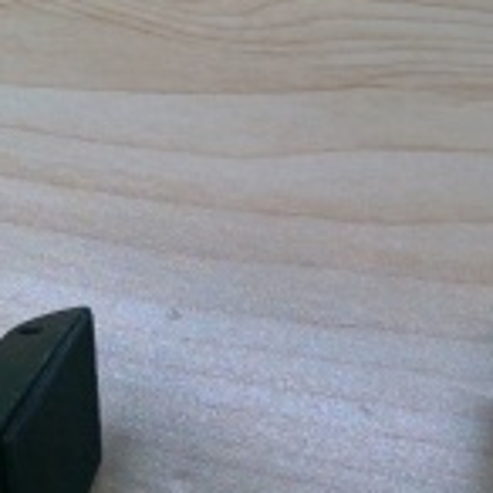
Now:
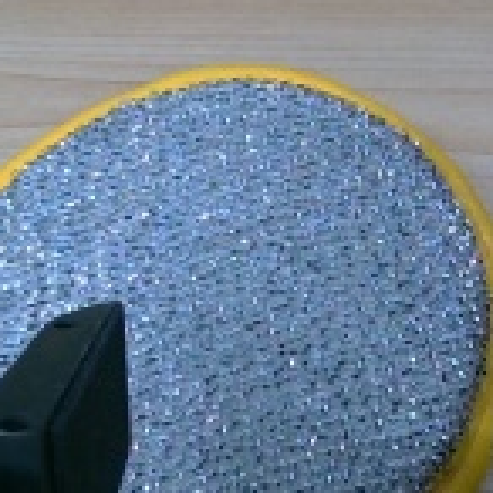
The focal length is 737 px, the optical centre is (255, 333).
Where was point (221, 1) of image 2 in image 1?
out of view
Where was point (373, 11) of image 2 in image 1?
out of view
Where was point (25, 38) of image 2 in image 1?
out of view
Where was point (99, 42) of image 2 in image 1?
out of view
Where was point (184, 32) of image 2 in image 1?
out of view
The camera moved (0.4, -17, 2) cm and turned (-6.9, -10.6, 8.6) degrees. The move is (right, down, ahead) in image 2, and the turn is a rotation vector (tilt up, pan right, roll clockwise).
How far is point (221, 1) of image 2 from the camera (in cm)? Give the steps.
In image 1: out of view, so can't triangulate
Depth by eye ≈ 19.9 cm
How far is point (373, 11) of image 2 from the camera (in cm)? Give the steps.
In image 1: out of view, so can't triangulate
Depth by eye ≈ 18.6 cm
